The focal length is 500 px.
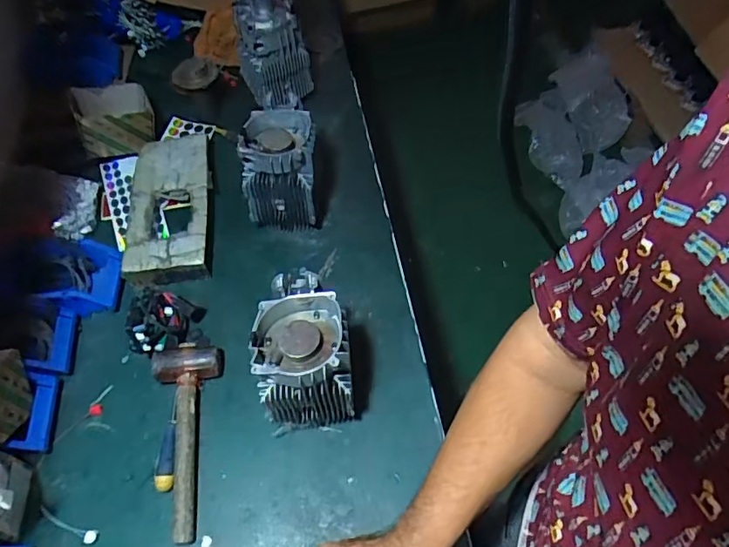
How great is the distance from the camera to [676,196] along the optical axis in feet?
0.830

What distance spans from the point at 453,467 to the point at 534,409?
0.091 metres

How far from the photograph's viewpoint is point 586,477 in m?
0.313

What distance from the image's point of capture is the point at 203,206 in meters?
0.911

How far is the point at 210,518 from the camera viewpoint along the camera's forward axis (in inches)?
27.29

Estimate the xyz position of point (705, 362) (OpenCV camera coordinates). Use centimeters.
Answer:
(14.3, 3.8, 20.8)

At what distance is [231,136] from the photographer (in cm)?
107.2

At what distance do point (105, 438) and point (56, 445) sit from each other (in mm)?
67

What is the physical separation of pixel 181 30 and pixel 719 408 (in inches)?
57.78

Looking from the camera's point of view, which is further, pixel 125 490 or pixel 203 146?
pixel 203 146

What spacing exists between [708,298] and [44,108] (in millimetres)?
1274

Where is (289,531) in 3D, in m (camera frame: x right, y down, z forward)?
(-0.103, 0.355, 0.679)

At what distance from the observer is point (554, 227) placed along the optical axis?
7.233 feet

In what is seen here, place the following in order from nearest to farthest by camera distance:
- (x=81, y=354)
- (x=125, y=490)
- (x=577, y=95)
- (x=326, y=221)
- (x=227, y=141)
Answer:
(x=125, y=490)
(x=81, y=354)
(x=326, y=221)
(x=227, y=141)
(x=577, y=95)

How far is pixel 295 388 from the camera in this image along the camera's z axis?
626 millimetres

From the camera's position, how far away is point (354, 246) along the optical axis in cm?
95.1

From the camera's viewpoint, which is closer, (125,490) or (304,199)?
(125,490)

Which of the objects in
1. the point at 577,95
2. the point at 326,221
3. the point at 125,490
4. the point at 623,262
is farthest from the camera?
the point at 577,95

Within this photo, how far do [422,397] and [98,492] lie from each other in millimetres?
492

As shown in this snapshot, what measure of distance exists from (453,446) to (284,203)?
0.563 metres

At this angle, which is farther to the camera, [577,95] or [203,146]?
[577,95]

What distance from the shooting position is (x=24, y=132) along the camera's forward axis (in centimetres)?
102.9

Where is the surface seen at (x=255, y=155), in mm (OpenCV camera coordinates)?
(-175, -189, 791)
